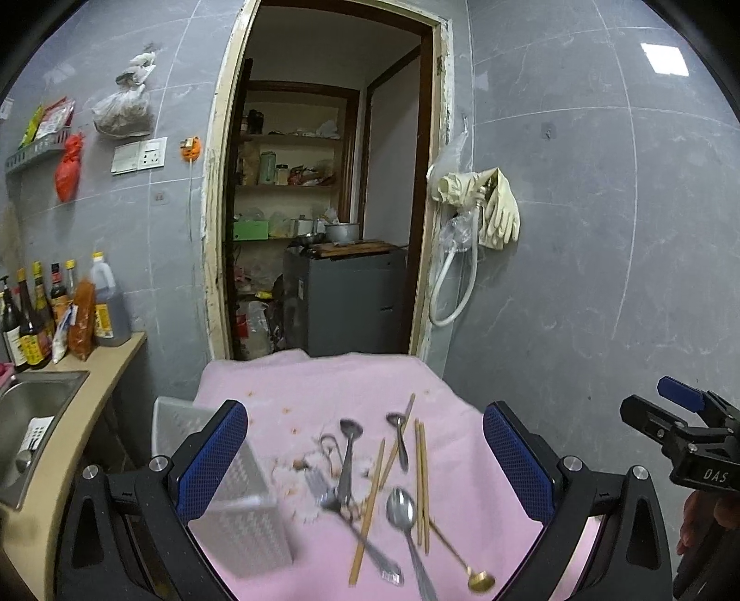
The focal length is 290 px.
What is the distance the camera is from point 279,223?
6.272 ft

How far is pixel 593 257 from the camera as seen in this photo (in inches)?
20.22

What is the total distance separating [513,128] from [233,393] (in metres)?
1.020

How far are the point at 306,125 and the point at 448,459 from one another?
221.6 cm

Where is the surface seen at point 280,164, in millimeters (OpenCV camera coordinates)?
(-618, -1147, 1771)

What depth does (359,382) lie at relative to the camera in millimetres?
546

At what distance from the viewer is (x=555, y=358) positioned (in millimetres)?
647

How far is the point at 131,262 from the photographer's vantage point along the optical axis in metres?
0.571

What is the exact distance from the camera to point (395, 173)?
1.407 metres

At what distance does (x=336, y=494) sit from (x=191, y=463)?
0.975 feet

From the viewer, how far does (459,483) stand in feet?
1.075

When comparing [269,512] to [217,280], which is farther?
[217,280]

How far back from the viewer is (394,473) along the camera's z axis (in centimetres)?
34.6

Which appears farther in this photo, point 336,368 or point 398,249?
point 398,249

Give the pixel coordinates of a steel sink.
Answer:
[33, 407]

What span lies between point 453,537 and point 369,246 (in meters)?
1.219

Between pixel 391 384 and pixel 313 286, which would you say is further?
pixel 313 286

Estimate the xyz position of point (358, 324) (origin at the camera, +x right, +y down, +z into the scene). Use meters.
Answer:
(-0.038, 0.010, 1.341)
